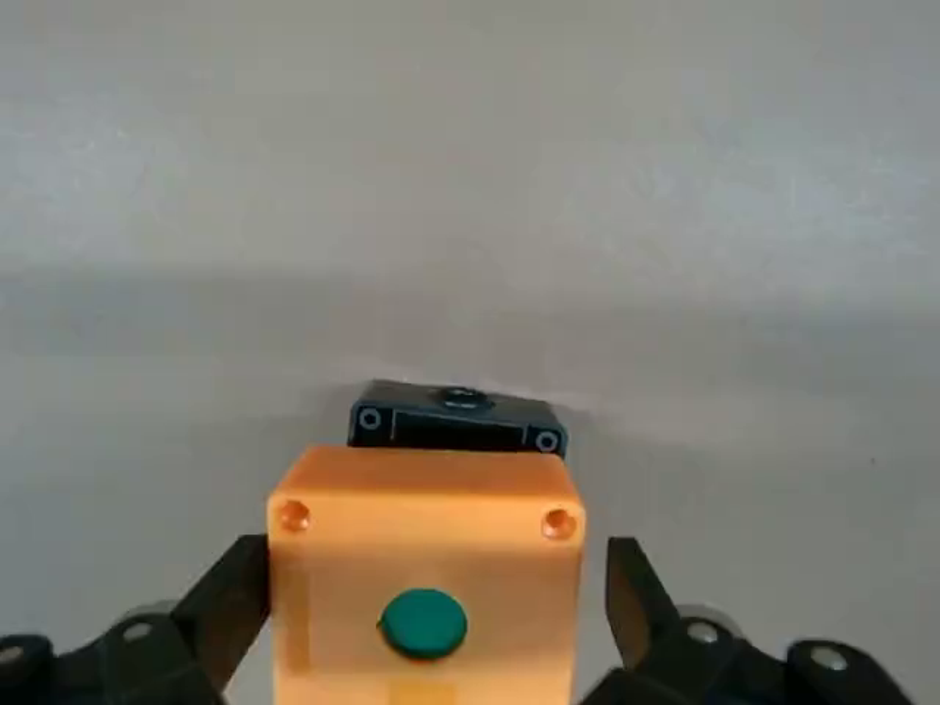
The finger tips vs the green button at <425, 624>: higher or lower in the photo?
higher
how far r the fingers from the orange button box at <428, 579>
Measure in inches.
0.9 in
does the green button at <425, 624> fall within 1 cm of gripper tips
no
